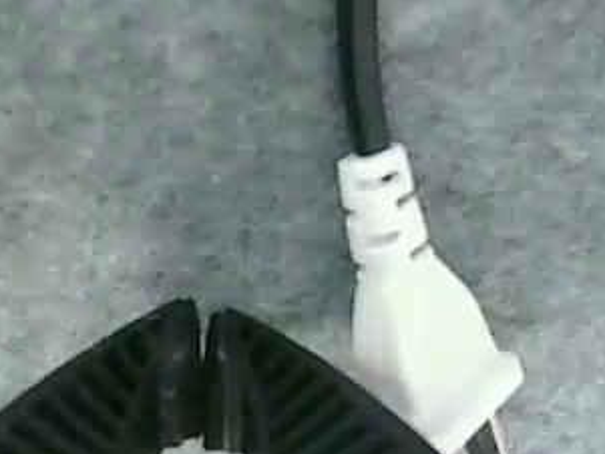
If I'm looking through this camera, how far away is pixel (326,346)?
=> 139 millimetres
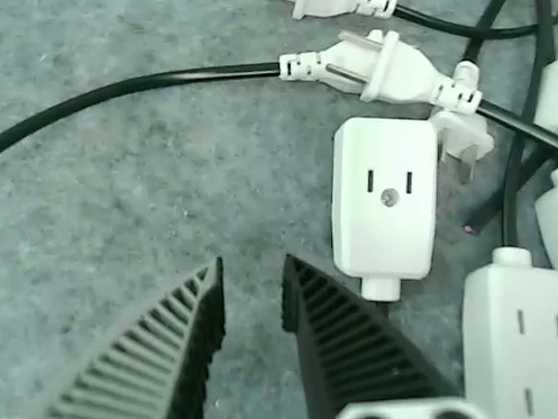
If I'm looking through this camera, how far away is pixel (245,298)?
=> 167 millimetres
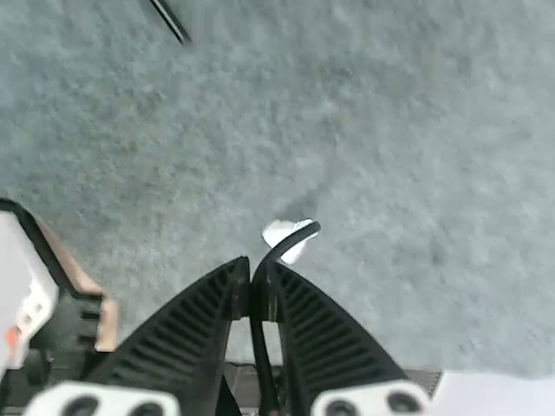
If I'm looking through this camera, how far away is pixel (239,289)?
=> 117 millimetres
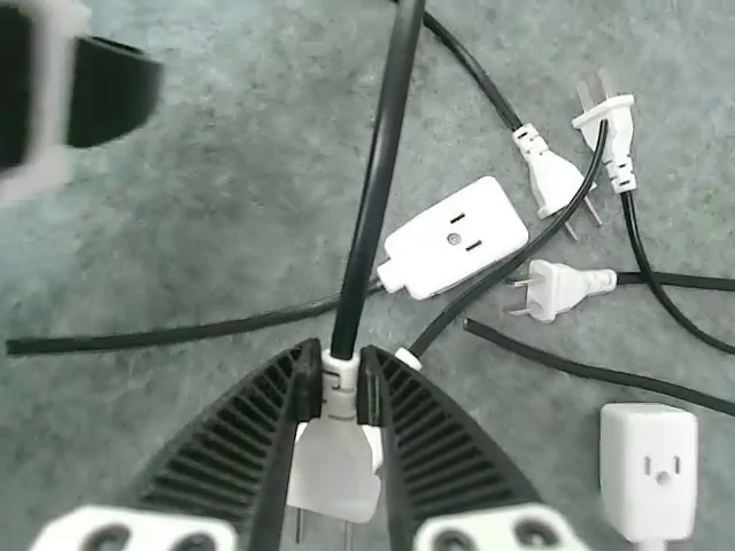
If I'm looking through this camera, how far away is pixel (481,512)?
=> 79 millimetres
